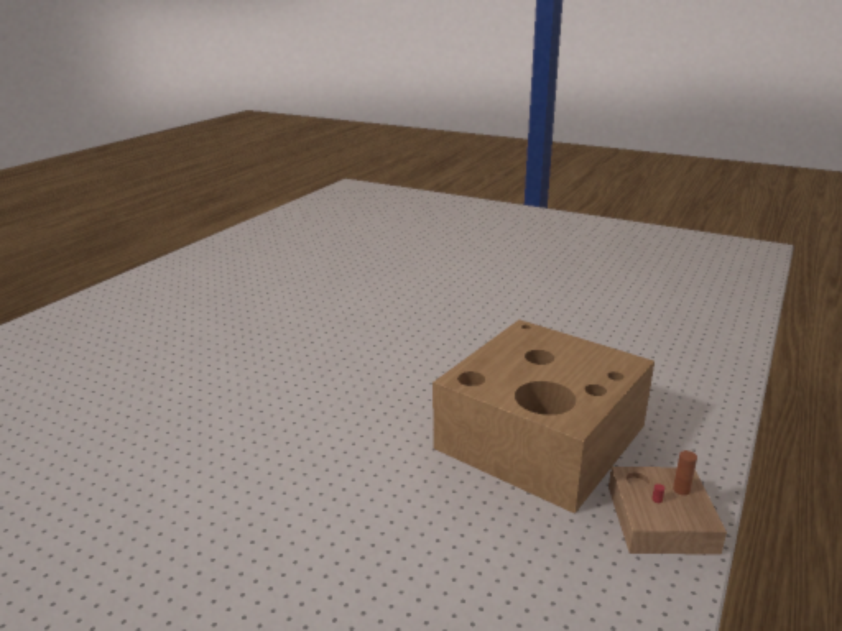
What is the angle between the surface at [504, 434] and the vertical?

About 0 degrees

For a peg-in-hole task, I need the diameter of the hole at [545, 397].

About 5 cm

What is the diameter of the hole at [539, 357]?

About 3 cm

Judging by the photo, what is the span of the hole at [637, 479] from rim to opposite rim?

About 2 cm

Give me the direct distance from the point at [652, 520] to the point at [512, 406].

About 13 cm

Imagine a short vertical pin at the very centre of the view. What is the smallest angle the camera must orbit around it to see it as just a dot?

About 63 degrees

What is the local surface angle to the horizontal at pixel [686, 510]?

About 0 degrees

